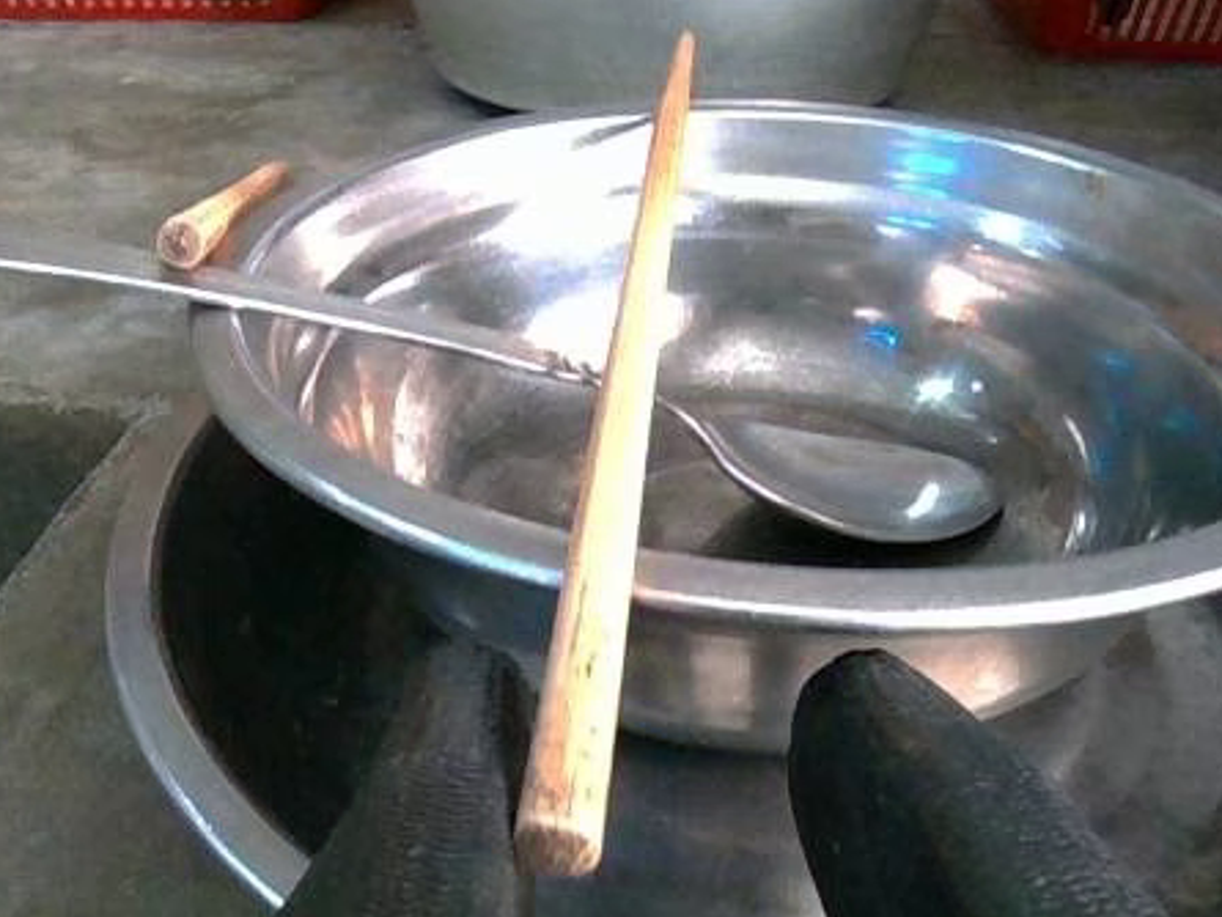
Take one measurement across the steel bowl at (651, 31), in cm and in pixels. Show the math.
Actual size ~ 17.0 cm
Edges: (424, 31), (924, 31)
Size in the image = 924 - 424 = 500 px
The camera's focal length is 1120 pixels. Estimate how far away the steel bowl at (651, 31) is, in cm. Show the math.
Depth = focal length * actual size / size in the image = 1120 * 17.0 / 500 = 38.1 cm
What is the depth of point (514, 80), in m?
0.369
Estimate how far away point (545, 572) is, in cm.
10.4
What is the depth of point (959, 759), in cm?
7.9
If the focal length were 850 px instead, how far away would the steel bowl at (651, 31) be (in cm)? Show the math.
Depth = focal length * actual size / size in the image = 850 * 17.0 / 500 = 28.9 cm
